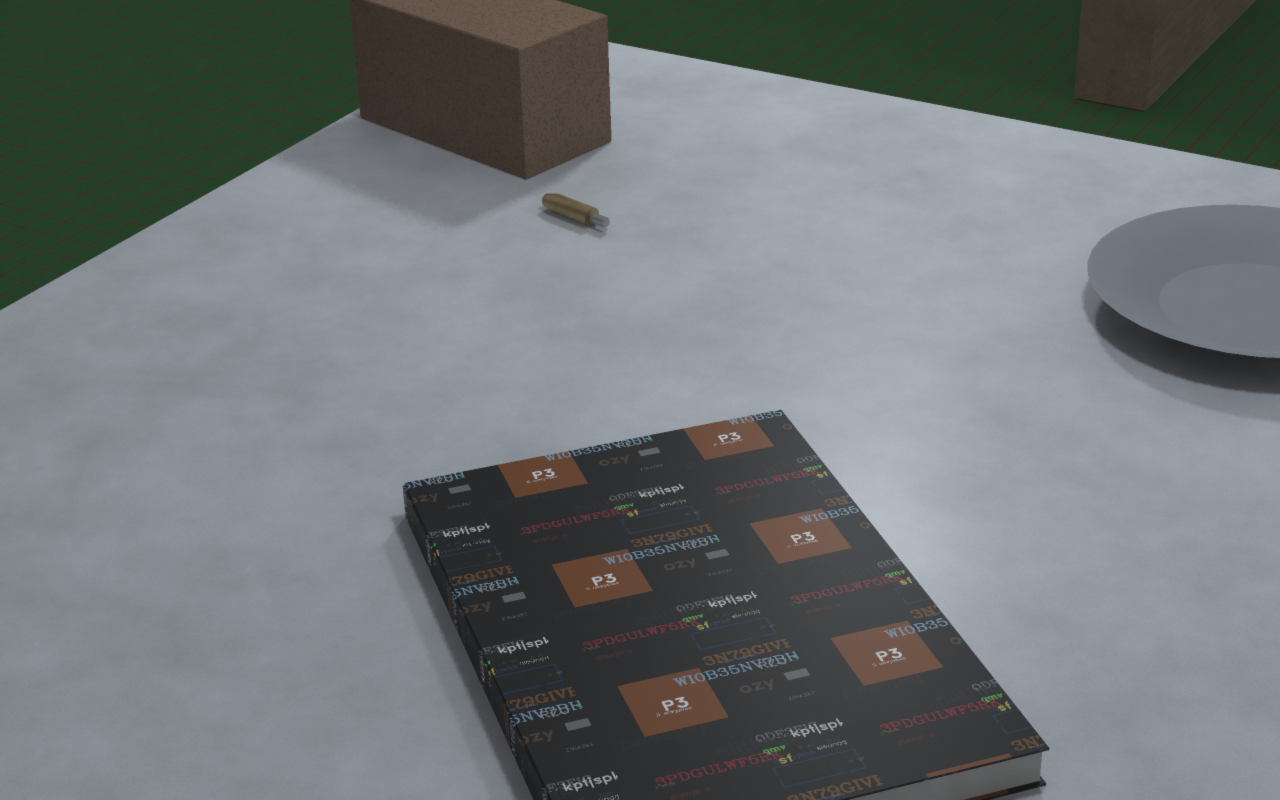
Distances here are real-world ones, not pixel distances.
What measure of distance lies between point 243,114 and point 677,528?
243.4 centimetres

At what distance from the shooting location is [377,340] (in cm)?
104.8

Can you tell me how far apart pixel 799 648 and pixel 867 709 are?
0.042 meters

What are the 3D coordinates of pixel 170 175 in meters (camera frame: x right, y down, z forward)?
(-0.642, -0.307, 3.003)

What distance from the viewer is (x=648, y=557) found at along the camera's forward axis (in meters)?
0.853

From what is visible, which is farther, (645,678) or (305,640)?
(305,640)

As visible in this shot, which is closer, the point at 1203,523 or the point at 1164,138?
the point at 1203,523

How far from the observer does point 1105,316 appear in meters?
1.050

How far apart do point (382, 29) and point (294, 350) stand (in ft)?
0.894

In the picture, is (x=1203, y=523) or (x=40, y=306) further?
(x=40, y=306)

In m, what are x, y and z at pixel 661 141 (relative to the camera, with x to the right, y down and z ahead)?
(0.012, -0.147, 1.247)

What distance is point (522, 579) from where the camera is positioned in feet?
2.763

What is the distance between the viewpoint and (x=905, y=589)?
0.830m

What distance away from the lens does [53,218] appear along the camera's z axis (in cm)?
289.2

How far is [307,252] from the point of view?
1.134 m

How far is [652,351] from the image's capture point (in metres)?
1.032

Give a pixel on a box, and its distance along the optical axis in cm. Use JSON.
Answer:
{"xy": [486, 77], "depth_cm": 119.4}

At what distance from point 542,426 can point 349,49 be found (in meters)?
2.525
